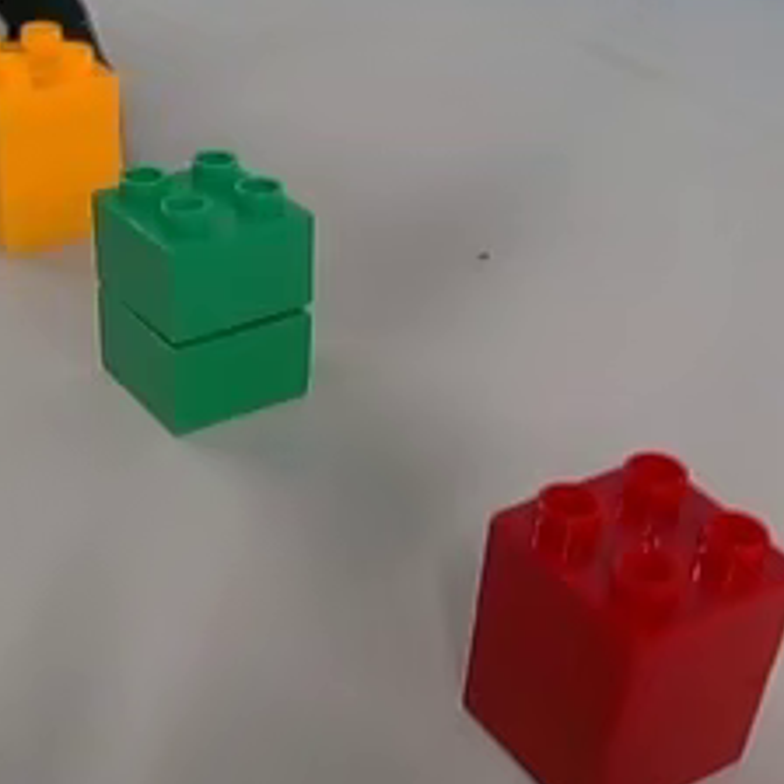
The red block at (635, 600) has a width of 4.7 centimetres.
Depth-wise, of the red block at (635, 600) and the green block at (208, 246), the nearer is the red block.
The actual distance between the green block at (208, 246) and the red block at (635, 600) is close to 11.2 centimetres.
